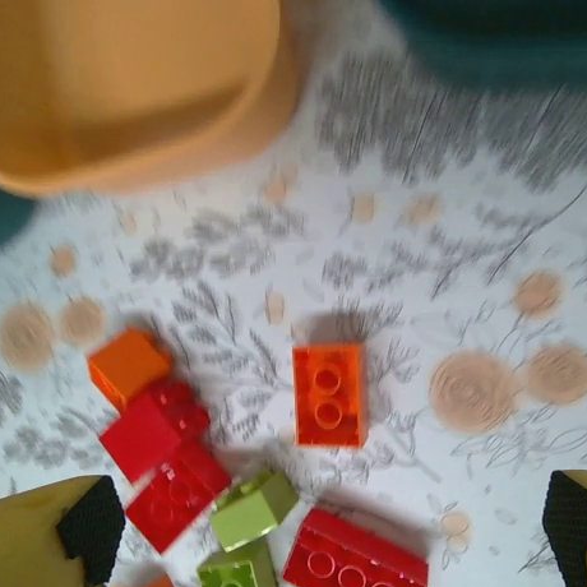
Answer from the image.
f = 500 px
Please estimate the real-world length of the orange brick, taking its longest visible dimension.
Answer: I'd guess 0.050 meters.
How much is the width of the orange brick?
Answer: Close to 0.034 meters.
